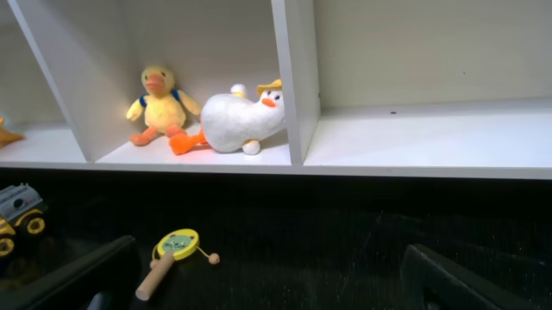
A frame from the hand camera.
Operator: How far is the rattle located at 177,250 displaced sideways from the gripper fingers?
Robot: left by 120 millimeters
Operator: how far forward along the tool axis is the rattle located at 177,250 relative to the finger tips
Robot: 168 millimeters
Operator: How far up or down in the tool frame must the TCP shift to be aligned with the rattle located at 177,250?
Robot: down by 183 millimeters
